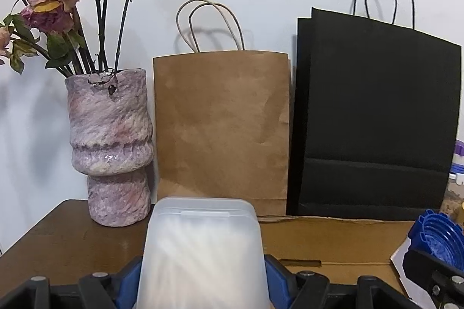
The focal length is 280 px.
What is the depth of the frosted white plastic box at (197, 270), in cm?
12.4
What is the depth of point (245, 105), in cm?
39.2
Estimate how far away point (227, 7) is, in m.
0.391
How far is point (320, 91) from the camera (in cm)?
32.5
